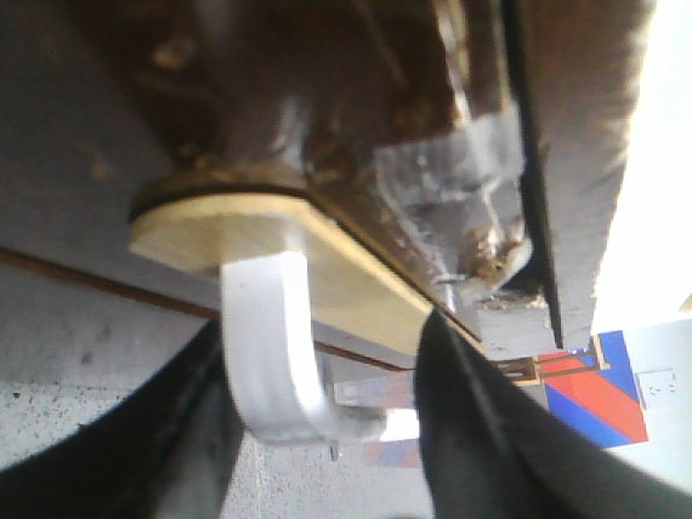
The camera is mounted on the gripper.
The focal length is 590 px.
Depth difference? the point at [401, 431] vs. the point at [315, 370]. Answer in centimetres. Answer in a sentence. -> The gap is 4.8 cm.
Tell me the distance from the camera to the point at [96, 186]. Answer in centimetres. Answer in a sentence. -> I'd estimate 7.5 cm.
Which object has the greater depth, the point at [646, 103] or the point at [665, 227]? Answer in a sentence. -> My answer is the point at [665, 227].
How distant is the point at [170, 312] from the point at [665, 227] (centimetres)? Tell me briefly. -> roughly 11.5 cm
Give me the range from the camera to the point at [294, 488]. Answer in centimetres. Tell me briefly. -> Estimated at 42.4 cm.
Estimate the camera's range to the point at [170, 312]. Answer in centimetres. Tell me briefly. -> 13.8 cm or so.
